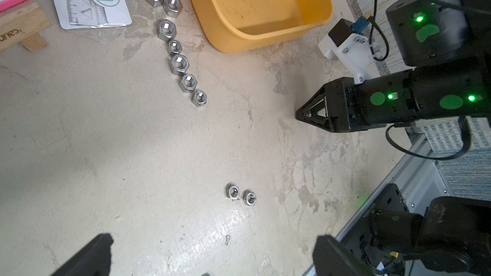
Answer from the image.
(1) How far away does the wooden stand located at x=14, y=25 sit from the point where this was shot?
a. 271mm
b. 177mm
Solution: b
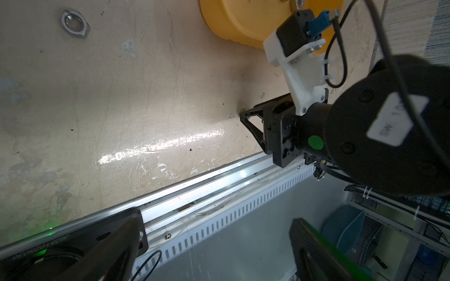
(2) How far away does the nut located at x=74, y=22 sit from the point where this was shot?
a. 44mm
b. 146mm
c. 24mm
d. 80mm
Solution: b
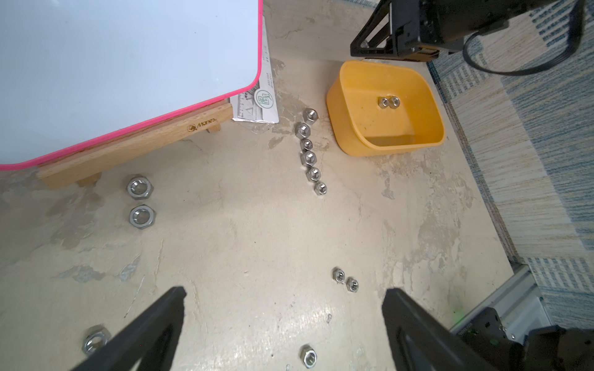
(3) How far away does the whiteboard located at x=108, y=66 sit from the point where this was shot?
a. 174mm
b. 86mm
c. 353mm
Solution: a
